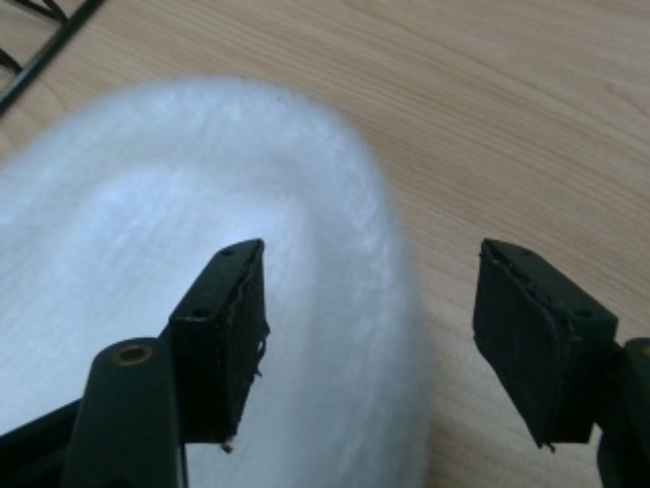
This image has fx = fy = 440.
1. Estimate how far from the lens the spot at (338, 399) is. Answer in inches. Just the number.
5.6
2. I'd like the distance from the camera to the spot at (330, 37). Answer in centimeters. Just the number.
18.5
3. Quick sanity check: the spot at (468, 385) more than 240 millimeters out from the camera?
No
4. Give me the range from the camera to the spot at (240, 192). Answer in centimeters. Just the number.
16.7
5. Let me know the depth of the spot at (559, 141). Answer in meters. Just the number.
0.162
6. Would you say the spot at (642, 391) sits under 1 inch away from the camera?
No
